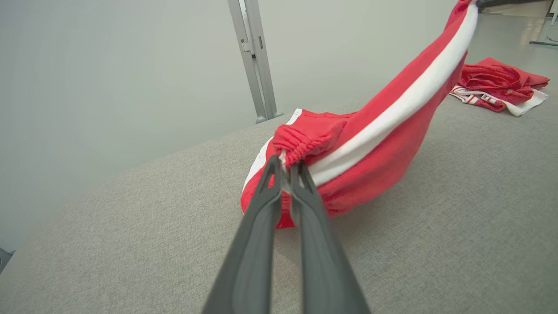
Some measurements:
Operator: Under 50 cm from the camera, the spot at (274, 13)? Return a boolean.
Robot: false
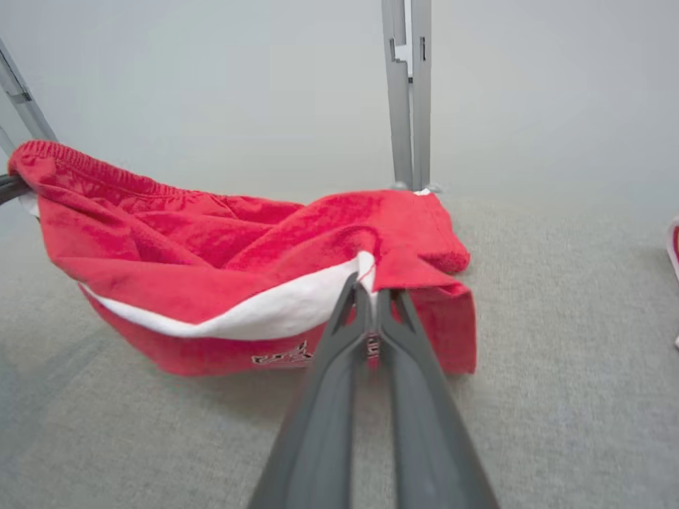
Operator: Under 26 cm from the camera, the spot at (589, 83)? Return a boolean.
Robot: false
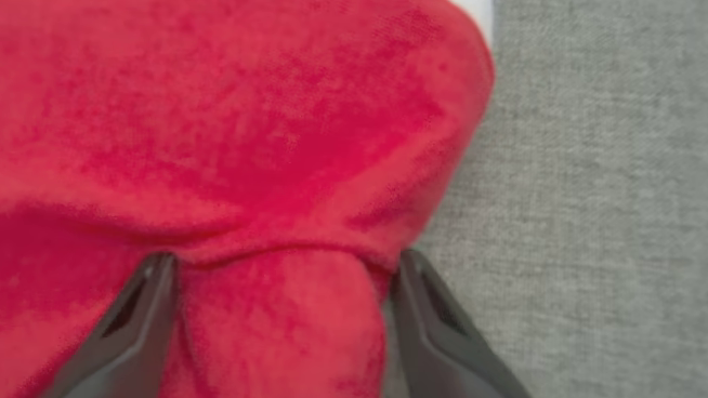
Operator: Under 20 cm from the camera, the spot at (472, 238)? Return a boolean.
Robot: true
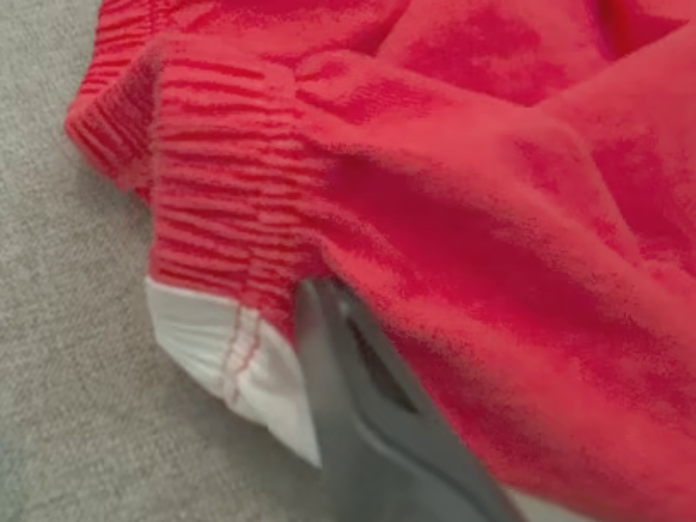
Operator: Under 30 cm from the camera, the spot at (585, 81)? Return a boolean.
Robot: true
